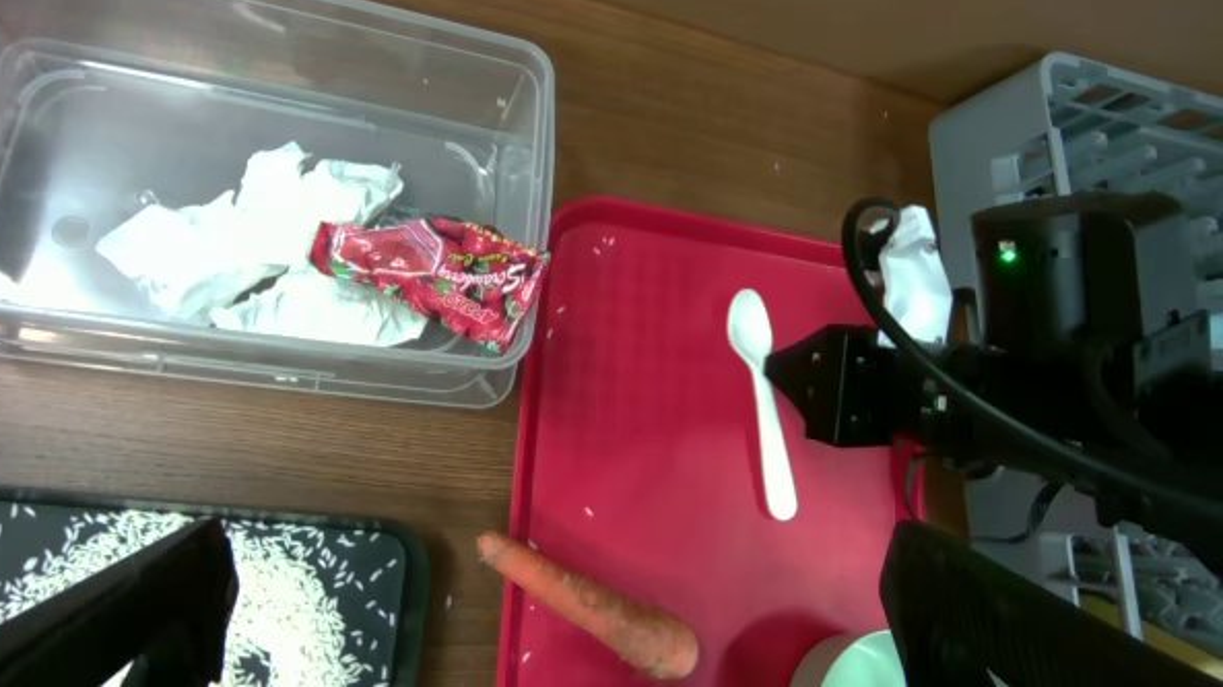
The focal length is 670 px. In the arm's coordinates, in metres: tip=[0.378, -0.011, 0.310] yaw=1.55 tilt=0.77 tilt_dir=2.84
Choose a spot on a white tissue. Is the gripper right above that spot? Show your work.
White tissue: at (326, 308)
Where the gripper would land: (416, 514)
Error right in the image: about -0.060 m
Error up in the image: about 0.113 m
Image right, in the arm's axes = (cos(yaw), sin(yaw)) = (cos(1.55), sin(1.55)) = (0.021, 1.000)
Image up, in the arm's axes = (-sin(yaw), cos(yaw)) = (-1.000, 0.021)
Move = error right * image right + error up * image up = -0.060 * (0.021, 1.000) + 0.113 * (-1.000, 0.021) = (-0.114, -0.058) m
New position = tip + move = (0.378, -0.011) + (-0.114, -0.058) = (0.264, -0.069) m
Distance to move = sqrt((-0.114)^2 + (-0.058)^2) = 0.128 m
Lined up (within 0.02 m)? 0.128 >= 0.02, so no
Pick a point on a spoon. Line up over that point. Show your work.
Spoon: at (749, 316)
Where the gripper would land: (416, 514)
Error right in the image: about 0.224 m
Error up in the image: about 0.139 m
Image right, in the arm's axes = (cos(yaw), sin(yaw)) = (cos(1.55), sin(1.55)) = (0.021, 1.000)
Image up, in the arm's axes = (-sin(yaw), cos(yaw)) = (-1.000, 0.021)
Move = error right * image right + error up * image up = 0.224 * (0.021, 1.000) + 0.139 * (-1.000, 0.021) = (-0.134, 0.227) m
New position = tip + move = (0.378, -0.011) + (-0.134, 0.227) = (0.244, 0.216) m
Distance to move = sqrt((-0.134)^2 + 0.227^2) = 0.264 m
Lined up before the move (within 0.02 m)? 0.264 >= 0.02, so no
